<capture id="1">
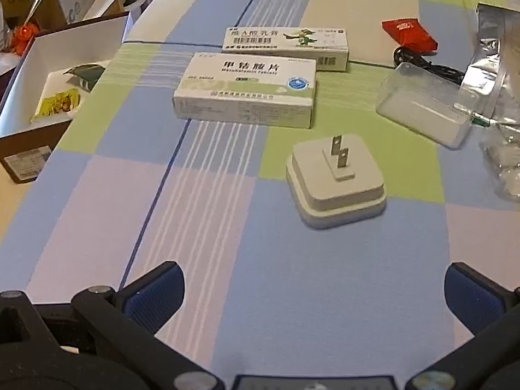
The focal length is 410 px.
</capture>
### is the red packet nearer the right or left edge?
right

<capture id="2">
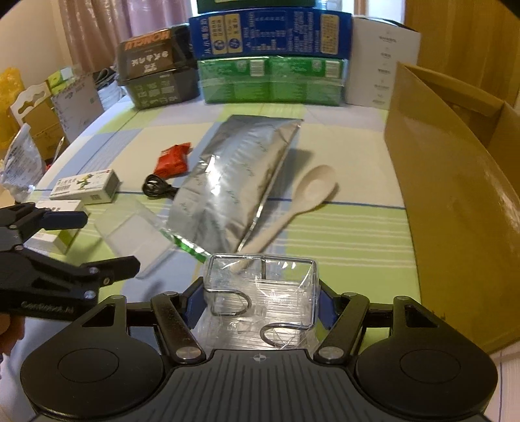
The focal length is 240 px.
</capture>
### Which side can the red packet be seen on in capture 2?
left

